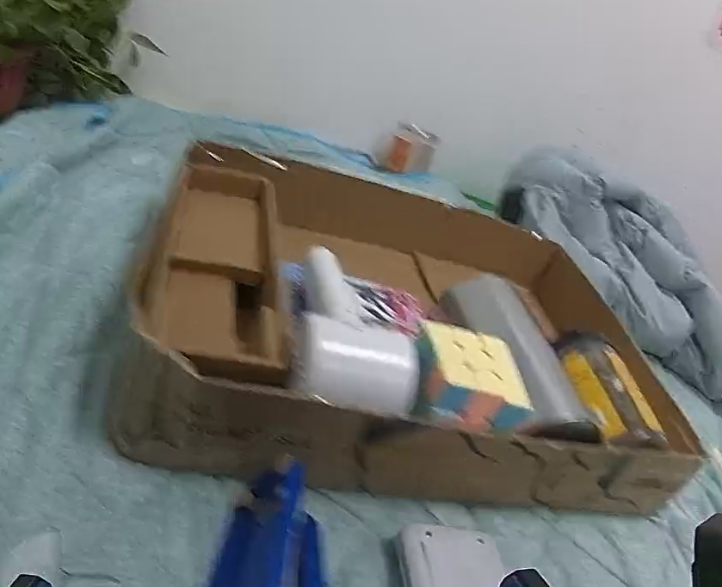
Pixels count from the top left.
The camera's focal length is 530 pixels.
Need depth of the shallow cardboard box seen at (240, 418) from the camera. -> Around 26 cm.
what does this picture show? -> an open cardboard box with a puzzle cube and other odds and ends in it, sitting on a pale blue-green blanket.
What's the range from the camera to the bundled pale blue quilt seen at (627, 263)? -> Around 70 cm.
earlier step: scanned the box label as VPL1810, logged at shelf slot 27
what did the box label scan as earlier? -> VPL1810
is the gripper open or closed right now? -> can't tell from this view
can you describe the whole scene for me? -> a shallow cardboard box sits on a pale blue-green blanket, holding a puzzle cube, a white cylindrical item, a long grey object and something yellow and black. a puffy grey-blue quilt is bunched up on the right, and a leafy plant is in the top left corner by a white wall. there's also something blue and a white object in front of the box, and the picture is a bit blurry.
